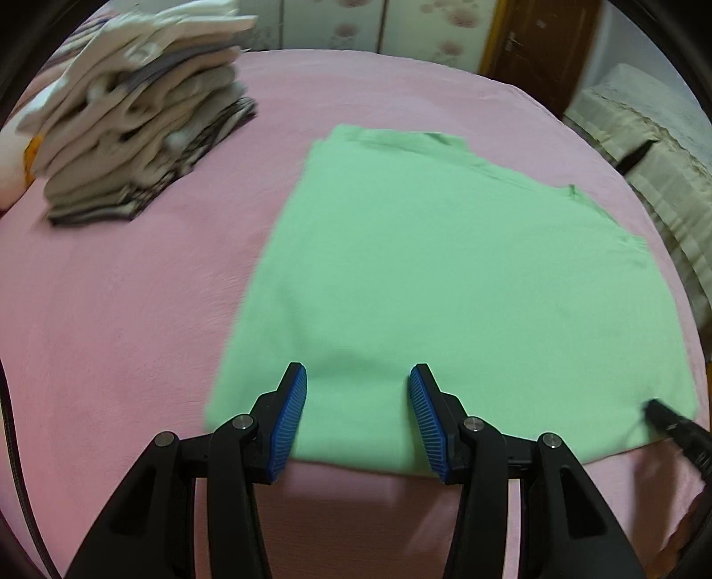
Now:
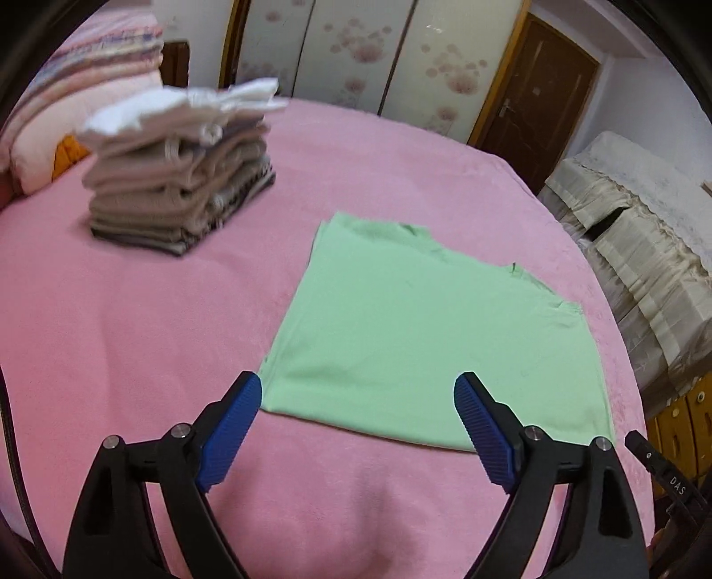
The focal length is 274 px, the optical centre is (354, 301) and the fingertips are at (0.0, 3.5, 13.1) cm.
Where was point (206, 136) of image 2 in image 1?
[134, 57]
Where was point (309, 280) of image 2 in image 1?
[296, 212]
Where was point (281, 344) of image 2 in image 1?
[251, 323]
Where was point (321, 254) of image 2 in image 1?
[315, 177]
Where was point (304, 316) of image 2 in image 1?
[288, 268]
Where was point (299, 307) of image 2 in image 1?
[281, 253]
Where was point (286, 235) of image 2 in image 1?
[268, 162]
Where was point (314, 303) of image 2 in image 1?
[305, 245]
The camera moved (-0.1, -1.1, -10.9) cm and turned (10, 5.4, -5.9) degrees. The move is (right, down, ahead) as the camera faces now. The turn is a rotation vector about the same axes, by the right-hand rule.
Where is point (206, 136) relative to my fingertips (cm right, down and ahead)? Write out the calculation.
Match in image 1: (134, 57)
Lens distortion: too large to triangulate
Depth ≈ 20.8 cm
Right of the camera ≈ -14.9 cm
Down from the camera ≈ -16.6 cm
Offset = (right, down, depth) - fingertips = (-14.9, -16.6, 20.8) - (0.0, 3.5, 13.1) = (-14.9, -20.1, 7.7) cm
Between the fingers? no
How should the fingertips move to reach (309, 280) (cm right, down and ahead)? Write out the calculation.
Match in image 1: (296, 212)
Lens distortion: small
With the camera's turn undone = (296, 212) rotated by (-10, -5.4, 5.9) degrees = (278, 254)
Shift in x = 278 - 309 = -31 px
Pixels from centre = 278 - 354 = -76 px
Depth = (focal length × move right - pixels from centre × move ahead) / shift = (274 × (-0.1) - (-76) × (-10.9)) / (-31) = (-27.4 - 828.4) / (-31) = -855.8 / (-31) = 27.6 cm
Right of the camera = (x - centre x) × depth / focal length = (309 - 354) × 27.6 / 274 = -4.5 cm
Down from the camera = (y - centre y) × depth / focal length = (280 - 301) × 27.6 / 274 = -2.1 cm
Offset = (right, down, depth) - fingertips = (-4.5, -2.1, 27.6) - (0.0, 3.5, 13.1) = (-4.5, -5.6, 14.5) cm
Between the fingers? no
